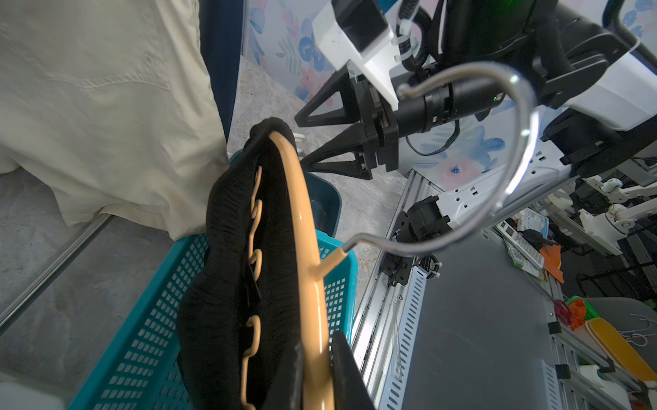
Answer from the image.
**Question:** Who's closer to the camera, the surface at (x=294, y=36) or the surface at (x=393, y=313)?
**Answer:** the surface at (x=393, y=313)

**Question:** farther from camera: the surface at (x=69, y=132) than the surface at (x=303, y=238)?
**Answer:** yes

**Question:** What distance separates the surface at (x=405, y=365) from the camera, in inches?
**Answer:** approximately 17.2 inches

**Question:** distance the surface at (x=229, y=24) and the surface at (x=294, y=36)
Give it in inches.
**Answer:** approximately 23.3 inches

**Question:** The surface at (x=229, y=24) is how far from the camera, in inches?
**Answer:** approximately 8.7 inches

**Question:** From where this photo was taken, how far away is the surface at (x=338, y=232), in inches?
**Answer:** approximately 21.5 inches

**Question:** Distance, the surface at (x=405, y=365) to the surface at (x=69, y=132), in inches?
**Answer:** approximately 23.3 inches

**Question:** Q: distance between the surface at (x=393, y=313) and the surface at (x=338, y=232), in inches?
**Answer:** approximately 7.9 inches

